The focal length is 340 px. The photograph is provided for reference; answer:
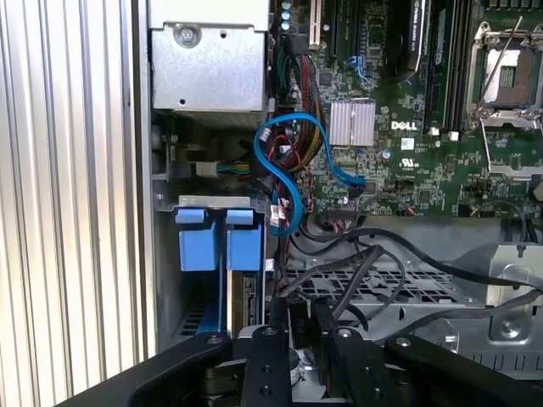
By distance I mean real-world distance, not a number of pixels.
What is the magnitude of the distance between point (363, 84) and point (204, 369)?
1.011 feet

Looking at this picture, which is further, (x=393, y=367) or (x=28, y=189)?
(x=28, y=189)

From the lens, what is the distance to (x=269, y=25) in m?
0.19

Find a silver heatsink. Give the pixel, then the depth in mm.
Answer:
(351, 122), 330 mm

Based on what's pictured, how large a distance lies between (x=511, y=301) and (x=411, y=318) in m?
0.07

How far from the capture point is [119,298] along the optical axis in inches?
14.47

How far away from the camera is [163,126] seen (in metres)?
0.21

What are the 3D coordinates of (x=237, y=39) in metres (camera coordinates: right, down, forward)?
(-0.018, -0.094, 0.186)

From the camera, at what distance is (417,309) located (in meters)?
0.28

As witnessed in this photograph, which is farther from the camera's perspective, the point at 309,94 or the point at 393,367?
the point at 309,94

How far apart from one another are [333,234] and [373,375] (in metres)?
0.26

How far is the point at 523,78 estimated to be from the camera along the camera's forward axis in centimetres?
33.5

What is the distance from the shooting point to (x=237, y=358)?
10.4 cm

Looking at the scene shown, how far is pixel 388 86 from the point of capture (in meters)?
0.33

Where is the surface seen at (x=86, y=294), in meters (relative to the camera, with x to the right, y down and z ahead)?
(-0.203, 0.095, 0.366)

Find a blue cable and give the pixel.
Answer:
[293, 196]

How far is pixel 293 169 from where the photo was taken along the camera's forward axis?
0.29 m

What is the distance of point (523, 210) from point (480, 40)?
182 mm

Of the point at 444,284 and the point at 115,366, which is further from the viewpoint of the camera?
the point at 115,366

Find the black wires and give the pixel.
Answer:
(356, 262)
